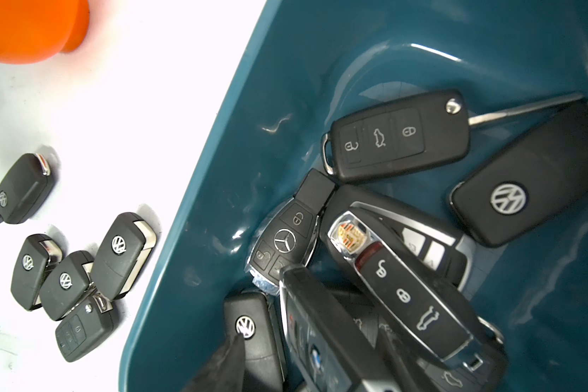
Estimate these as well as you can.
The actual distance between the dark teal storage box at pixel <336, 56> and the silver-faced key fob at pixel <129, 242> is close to 7 inches.
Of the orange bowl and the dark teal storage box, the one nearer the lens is the dark teal storage box.
